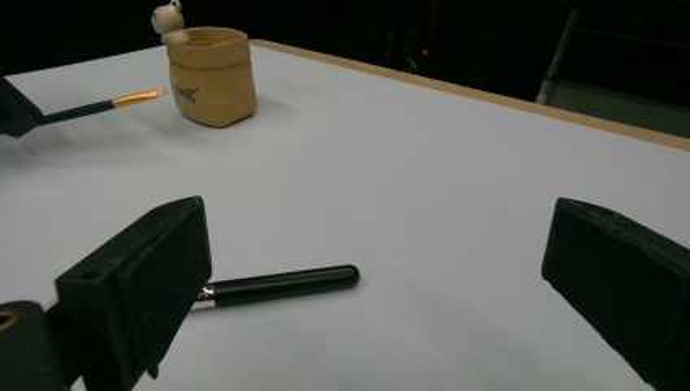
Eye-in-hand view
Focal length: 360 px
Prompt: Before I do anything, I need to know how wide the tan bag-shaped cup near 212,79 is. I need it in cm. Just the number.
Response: 7.7

